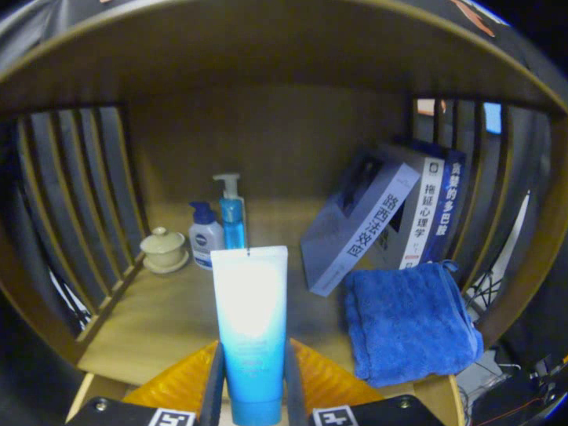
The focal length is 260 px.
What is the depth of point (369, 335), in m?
0.251
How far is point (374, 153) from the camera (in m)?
0.352
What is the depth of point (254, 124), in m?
0.389
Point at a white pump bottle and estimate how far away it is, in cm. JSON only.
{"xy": [205, 237], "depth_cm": 41.8}
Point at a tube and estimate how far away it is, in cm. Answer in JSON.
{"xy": [250, 333], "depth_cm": 12.7}
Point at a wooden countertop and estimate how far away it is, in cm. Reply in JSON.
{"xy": [156, 325], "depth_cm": 34.5}
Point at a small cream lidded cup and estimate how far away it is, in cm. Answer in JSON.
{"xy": [163, 249], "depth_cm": 42.6}
